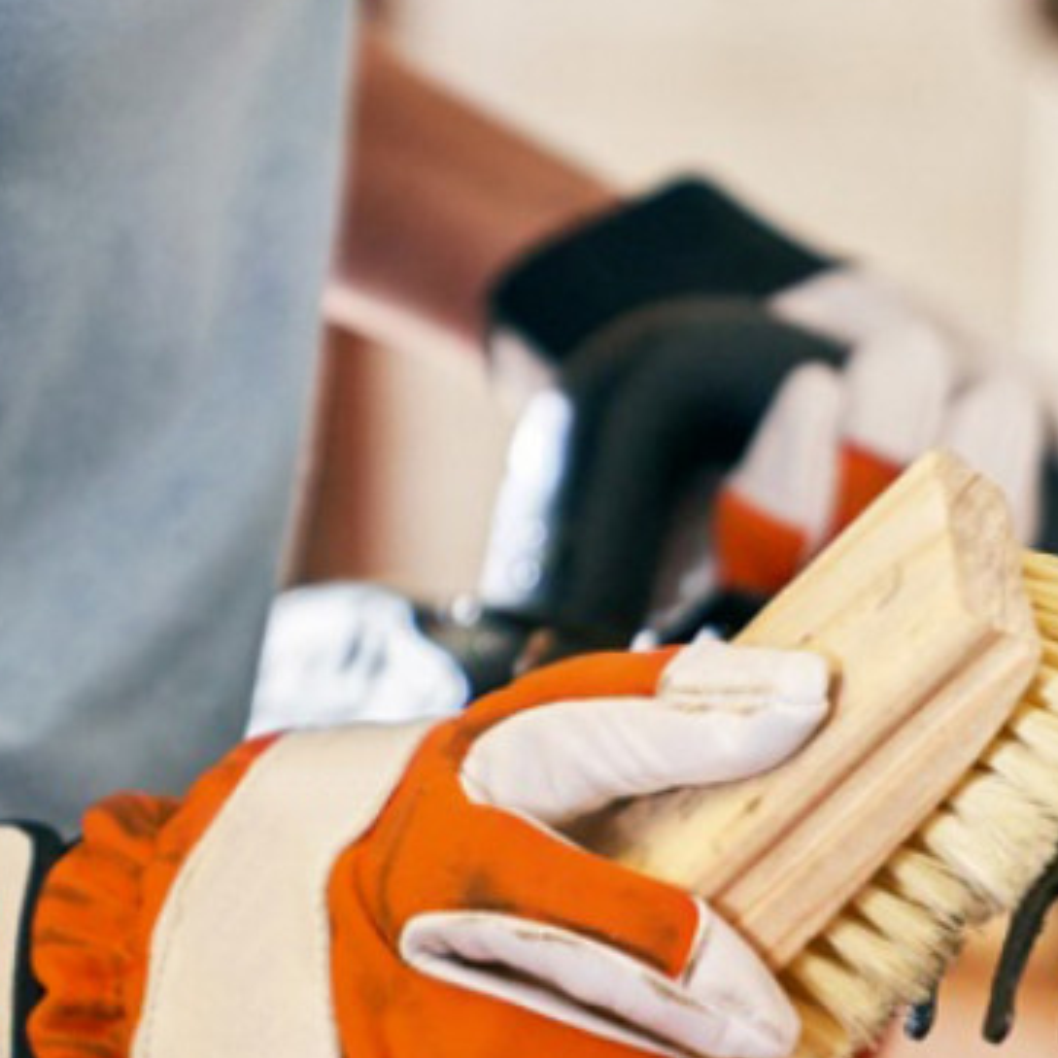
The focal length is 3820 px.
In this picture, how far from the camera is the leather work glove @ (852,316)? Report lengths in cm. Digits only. 92.9
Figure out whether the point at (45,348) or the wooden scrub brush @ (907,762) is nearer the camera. wooden scrub brush @ (907,762)
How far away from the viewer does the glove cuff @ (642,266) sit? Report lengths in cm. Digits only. 97.1
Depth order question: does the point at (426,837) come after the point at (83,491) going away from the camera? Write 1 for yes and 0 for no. 0
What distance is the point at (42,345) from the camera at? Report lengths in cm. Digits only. 86.6
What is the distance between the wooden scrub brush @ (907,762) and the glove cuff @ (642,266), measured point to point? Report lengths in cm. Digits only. 28.7
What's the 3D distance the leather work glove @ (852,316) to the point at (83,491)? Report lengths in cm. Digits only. 18.8
